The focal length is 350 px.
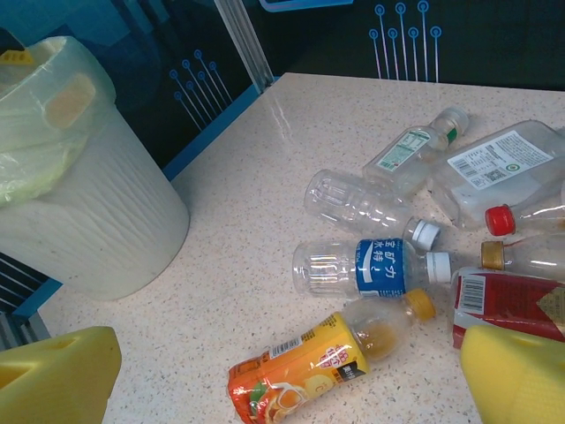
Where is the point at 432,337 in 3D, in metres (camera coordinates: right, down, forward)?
(0.145, 0.120, 0.336)

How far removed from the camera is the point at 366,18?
1.931 ft

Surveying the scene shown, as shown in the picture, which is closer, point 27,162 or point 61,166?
point 27,162

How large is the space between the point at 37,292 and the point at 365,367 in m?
0.608

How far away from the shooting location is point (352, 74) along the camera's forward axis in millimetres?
696

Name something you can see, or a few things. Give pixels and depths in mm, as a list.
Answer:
- bin [89,222]: 419 mm
- orange-labelled bottle [327,362]: 301 mm
- red-labelled bottle [503,305]: 272 mm

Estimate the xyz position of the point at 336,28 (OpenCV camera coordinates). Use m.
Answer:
(0.099, -0.349, 0.641)

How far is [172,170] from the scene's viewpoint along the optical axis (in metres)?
0.728

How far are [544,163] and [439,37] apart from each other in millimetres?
290

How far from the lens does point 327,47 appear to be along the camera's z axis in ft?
2.249

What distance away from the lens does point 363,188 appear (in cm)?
41.1

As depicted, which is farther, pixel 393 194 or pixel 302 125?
pixel 302 125

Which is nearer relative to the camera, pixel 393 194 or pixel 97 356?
pixel 97 356

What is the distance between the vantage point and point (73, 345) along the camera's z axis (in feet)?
0.254

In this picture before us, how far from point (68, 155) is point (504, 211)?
1.506 feet

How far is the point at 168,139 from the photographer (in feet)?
2.436

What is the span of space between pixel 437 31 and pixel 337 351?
19.77 inches

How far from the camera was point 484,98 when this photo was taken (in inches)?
20.58
